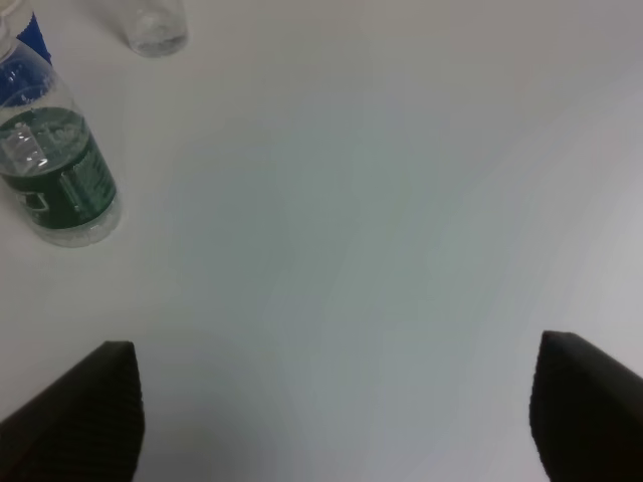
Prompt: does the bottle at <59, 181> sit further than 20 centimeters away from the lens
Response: Yes.

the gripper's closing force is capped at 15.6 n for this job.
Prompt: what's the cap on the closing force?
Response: it's capped at 15.6 n.

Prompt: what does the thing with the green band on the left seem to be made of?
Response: it looks like clear plastic.

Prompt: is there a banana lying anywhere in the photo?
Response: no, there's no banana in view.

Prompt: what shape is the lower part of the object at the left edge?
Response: it's roughly a cylinder with a rounded base.

